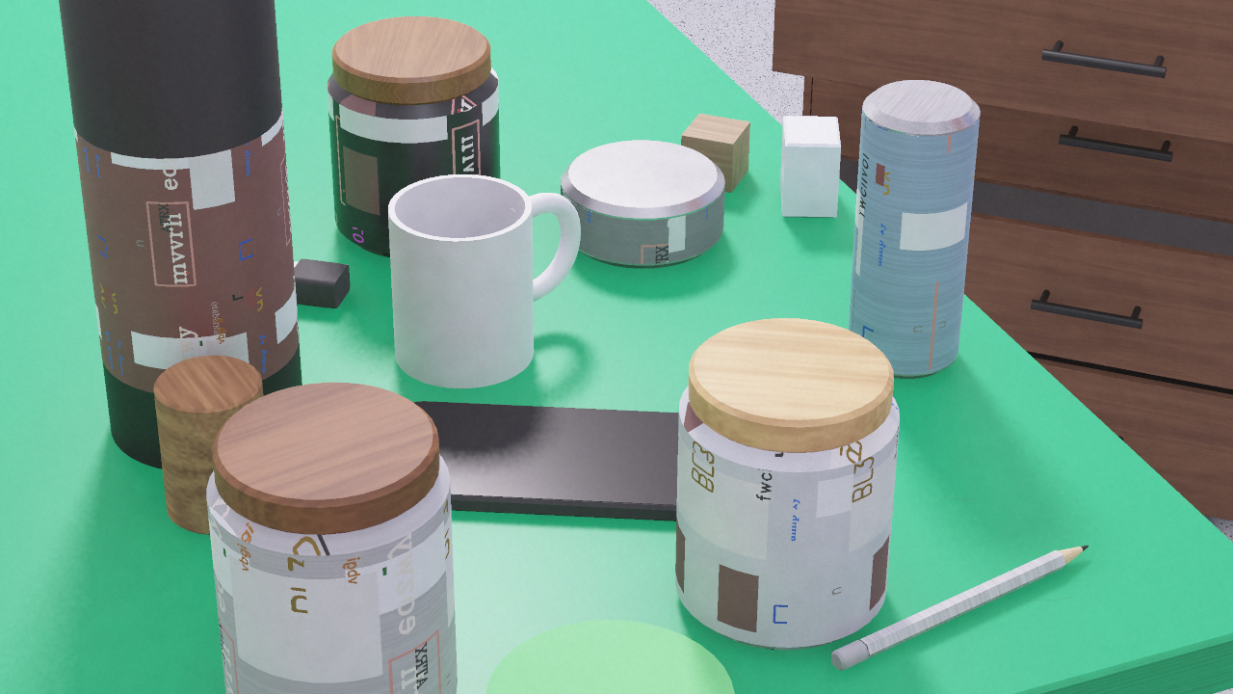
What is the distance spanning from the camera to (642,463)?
1067 mm

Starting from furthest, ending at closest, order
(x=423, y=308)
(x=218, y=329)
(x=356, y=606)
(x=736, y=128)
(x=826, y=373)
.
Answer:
(x=736, y=128) → (x=423, y=308) → (x=218, y=329) → (x=826, y=373) → (x=356, y=606)

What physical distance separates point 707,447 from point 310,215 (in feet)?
1.373

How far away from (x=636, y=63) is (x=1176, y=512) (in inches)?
20.55

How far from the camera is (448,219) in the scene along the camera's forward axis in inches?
45.65

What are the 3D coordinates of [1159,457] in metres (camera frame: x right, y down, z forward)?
(0.598, 0.122, 2.666)

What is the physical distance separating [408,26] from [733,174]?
0.194m

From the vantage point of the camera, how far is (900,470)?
107.8 centimetres

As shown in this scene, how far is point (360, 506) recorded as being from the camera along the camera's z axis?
33.36 inches

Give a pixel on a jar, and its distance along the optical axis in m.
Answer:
[785,483], 0.919 m

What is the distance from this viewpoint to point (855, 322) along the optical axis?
1.143 meters

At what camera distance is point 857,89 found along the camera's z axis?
8.711 feet

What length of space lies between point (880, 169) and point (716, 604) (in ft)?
0.781

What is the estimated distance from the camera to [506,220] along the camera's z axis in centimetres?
115.2

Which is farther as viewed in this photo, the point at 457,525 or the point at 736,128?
the point at 736,128

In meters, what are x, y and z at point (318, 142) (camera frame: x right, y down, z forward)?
(-0.167, -0.115, 1.358)

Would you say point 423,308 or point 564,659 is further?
point 423,308

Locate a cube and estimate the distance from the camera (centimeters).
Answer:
(721, 145), 129.5 centimeters

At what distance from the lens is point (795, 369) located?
94.2cm
